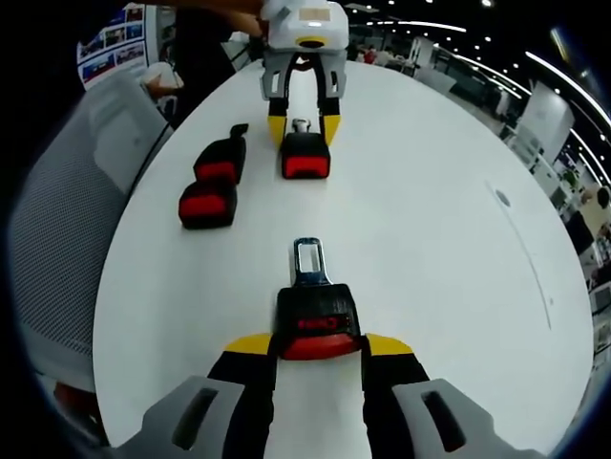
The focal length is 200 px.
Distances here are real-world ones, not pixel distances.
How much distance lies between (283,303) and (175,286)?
100 millimetres

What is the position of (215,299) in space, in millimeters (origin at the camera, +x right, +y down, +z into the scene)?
(-75, 48, 141)

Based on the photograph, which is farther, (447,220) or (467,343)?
(447,220)

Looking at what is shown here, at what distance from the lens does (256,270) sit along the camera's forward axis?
15.8 centimetres

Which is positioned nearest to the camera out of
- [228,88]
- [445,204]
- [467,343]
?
[467,343]

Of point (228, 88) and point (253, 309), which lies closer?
point (253, 309)

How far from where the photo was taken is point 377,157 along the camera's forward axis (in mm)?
262

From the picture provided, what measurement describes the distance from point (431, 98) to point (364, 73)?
13.31 inches

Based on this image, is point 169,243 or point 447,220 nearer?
point 169,243

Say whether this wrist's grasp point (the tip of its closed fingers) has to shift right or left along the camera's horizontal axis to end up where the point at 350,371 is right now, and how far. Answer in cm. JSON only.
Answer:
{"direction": "right", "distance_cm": 2.4}

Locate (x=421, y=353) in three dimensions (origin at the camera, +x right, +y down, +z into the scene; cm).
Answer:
(8.8, 9.3, 12.6)

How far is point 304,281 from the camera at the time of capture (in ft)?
0.477

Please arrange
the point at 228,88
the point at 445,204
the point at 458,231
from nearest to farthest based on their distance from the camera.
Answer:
1. the point at 458,231
2. the point at 445,204
3. the point at 228,88

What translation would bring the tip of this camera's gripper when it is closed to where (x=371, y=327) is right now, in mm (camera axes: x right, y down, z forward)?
(42, 6, 13)

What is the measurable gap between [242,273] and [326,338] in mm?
86

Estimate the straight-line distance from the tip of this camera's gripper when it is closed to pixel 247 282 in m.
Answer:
0.066

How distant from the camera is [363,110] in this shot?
369mm

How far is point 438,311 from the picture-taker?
147 millimetres

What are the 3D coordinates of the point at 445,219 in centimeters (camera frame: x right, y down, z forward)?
(16.3, -2.3, 20.8)

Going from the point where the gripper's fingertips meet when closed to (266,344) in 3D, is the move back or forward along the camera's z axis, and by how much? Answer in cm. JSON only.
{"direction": "back", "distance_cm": 3.7}

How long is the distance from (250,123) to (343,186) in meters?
0.212

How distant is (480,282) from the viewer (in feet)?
0.537

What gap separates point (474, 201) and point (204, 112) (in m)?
0.549

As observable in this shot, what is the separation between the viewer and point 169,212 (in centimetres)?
18.3

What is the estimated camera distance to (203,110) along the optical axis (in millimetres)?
347

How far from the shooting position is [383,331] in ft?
0.450

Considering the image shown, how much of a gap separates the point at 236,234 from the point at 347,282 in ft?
0.345
